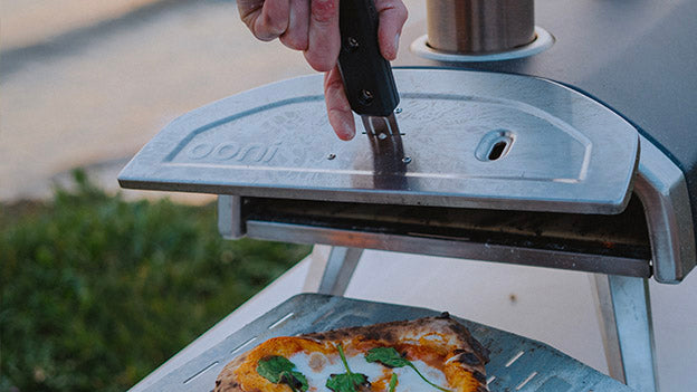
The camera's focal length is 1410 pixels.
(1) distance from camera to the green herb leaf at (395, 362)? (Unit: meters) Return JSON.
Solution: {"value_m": 1.1}
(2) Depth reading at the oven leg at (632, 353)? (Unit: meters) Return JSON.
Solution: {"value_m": 1.2}
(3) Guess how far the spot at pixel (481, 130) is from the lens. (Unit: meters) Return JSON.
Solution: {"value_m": 1.2}
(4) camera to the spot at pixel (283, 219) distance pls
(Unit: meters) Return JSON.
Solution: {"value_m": 1.3}
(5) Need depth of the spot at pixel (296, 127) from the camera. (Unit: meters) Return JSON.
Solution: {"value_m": 1.2}
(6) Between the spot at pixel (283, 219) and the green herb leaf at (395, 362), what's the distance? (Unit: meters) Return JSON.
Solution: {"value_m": 0.2}
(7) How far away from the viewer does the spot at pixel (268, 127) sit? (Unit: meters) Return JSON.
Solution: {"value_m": 1.2}
